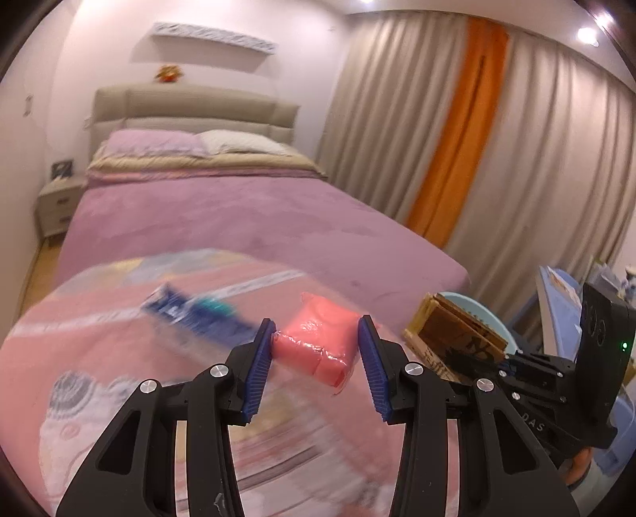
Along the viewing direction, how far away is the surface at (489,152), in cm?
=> 133 cm
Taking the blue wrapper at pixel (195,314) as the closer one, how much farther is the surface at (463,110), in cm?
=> 115 cm
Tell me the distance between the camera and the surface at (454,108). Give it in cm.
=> 141 cm
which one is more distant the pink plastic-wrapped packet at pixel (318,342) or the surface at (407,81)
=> the surface at (407,81)
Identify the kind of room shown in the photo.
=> It is a bedroom.
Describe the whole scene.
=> A black gripper with blue inner pads holds a shiny pink packet above a pink patterned cloth. Behind it is a large bed with a mauve cover, pillows and a padded headboard, with a small nightstand beside it. Tall curtains hang along the right, near another black device, a brown box and a blue table.
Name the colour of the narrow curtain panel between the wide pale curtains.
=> Orange
